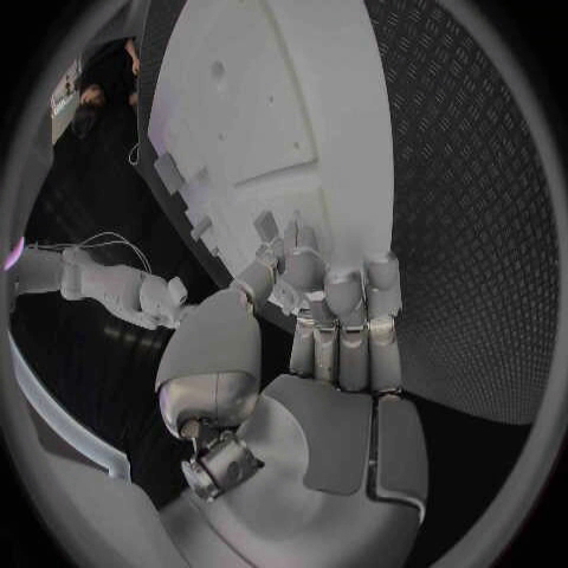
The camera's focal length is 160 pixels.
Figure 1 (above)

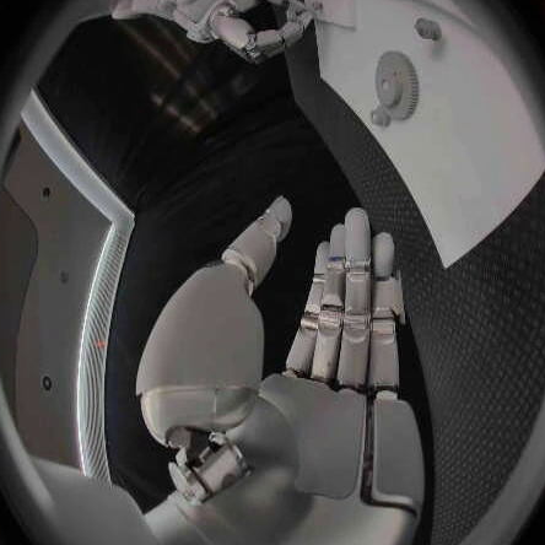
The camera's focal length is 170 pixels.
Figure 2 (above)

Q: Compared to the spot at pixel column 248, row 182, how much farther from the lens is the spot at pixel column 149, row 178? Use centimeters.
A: 24
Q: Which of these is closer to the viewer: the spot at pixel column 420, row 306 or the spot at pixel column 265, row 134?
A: spot at pixel column 420, row 306
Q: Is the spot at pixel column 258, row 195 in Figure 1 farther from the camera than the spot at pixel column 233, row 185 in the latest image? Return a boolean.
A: false
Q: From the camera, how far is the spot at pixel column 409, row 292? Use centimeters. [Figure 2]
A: 20
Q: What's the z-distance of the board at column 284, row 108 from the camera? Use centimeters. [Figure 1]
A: 8
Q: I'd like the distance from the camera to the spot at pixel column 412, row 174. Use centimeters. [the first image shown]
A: 7
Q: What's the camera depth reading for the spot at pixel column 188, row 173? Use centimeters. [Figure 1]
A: 17
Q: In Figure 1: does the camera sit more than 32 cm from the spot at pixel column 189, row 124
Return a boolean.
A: false
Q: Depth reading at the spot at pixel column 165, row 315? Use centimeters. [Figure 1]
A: 32
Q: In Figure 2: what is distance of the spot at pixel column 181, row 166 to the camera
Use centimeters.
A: 132
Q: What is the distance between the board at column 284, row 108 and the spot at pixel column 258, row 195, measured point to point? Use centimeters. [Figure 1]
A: 8
